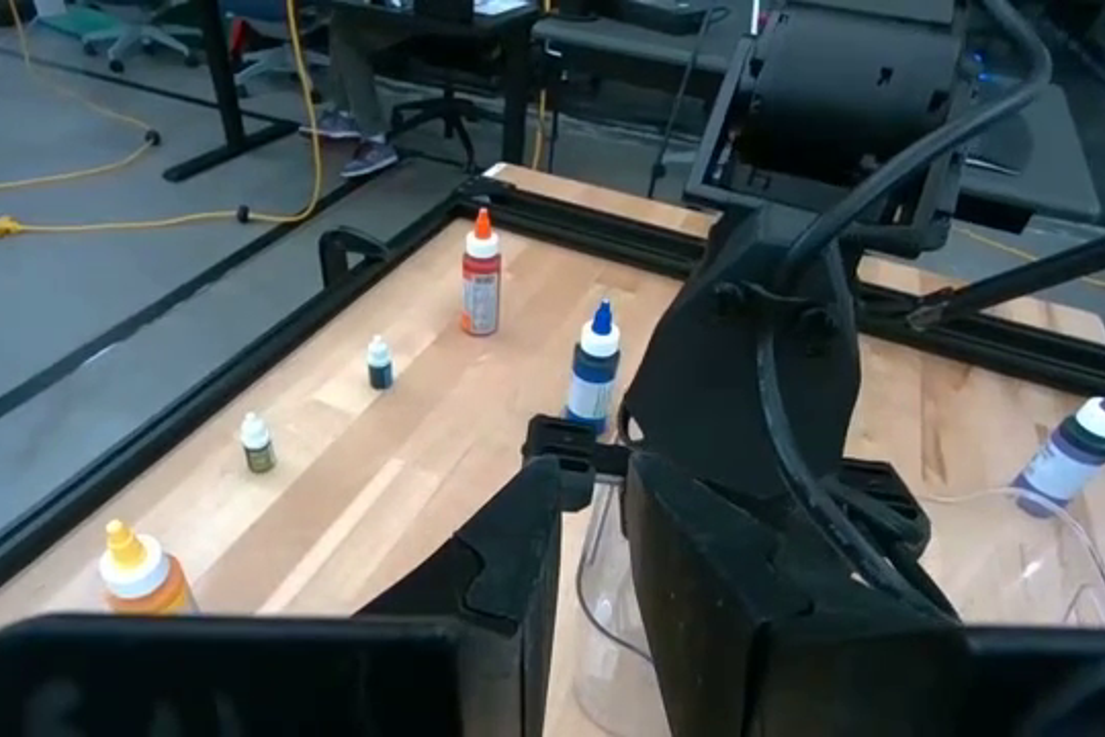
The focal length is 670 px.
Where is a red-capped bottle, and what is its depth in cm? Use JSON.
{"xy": [481, 258], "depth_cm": 59.6}
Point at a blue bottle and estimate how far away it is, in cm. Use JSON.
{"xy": [596, 361], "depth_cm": 50.0}
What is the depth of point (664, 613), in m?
0.075
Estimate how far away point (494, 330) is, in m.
0.657
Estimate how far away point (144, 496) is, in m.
0.461
